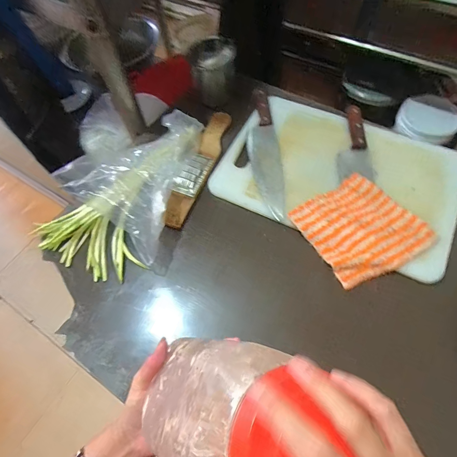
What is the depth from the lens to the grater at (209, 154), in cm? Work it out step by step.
Edges: (227, 113), (168, 226)
Physical size parallel to the image plane ≈ 26.0 cm
Size in the image = sqrt((227 - 168)^2 + (226 - 113)^2) = 127 px
Focal length ≈ 310 px
Depth = focal length * physical size / size in the image = 310 * 26.0 / 127 = 63.5 cm
